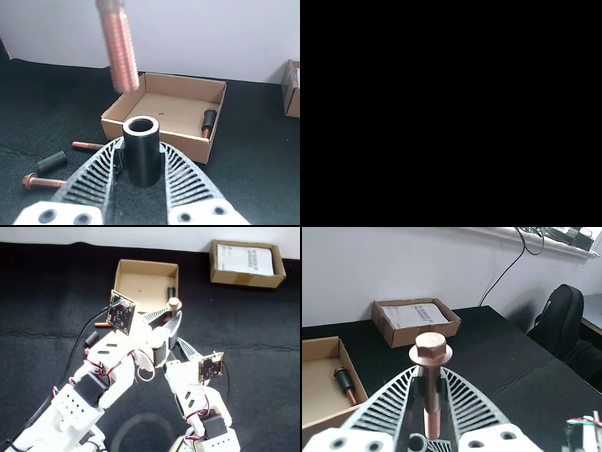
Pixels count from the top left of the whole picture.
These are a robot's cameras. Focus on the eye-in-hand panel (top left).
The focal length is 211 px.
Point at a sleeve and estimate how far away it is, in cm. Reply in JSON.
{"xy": [141, 141], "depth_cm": 11.0}
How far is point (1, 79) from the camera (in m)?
0.559
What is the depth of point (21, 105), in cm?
43.6
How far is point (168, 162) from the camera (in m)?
0.112
